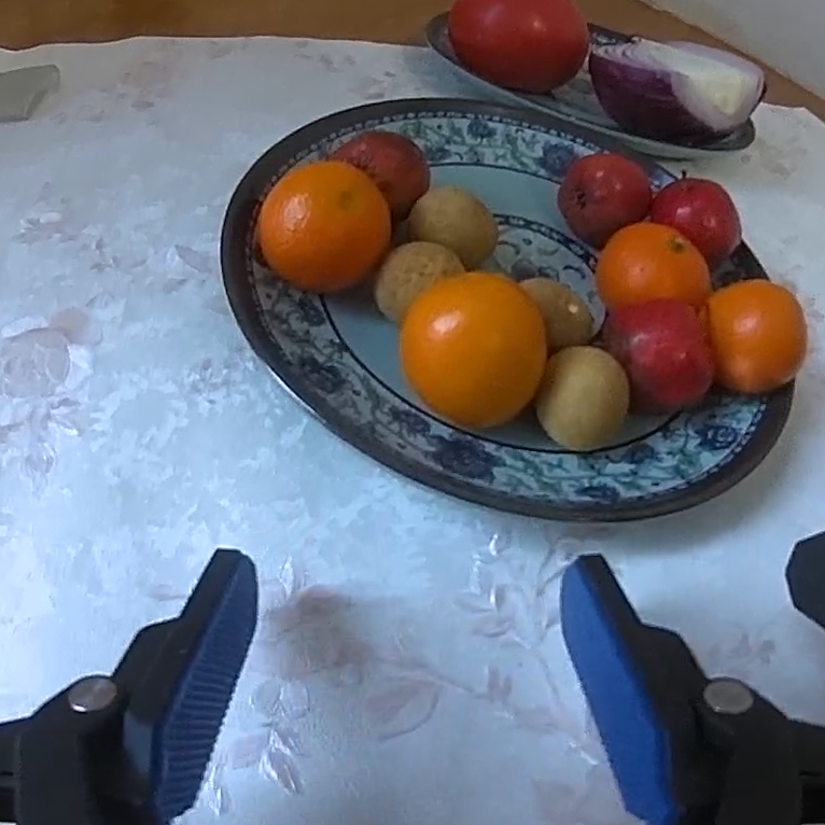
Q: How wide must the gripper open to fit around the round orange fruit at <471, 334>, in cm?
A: 3.3 cm
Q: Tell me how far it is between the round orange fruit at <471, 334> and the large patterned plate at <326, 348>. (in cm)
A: 4.4 cm
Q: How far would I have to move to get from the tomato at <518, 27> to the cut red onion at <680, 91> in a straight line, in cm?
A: 7.6 cm
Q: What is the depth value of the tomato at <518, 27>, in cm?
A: 25.4 cm
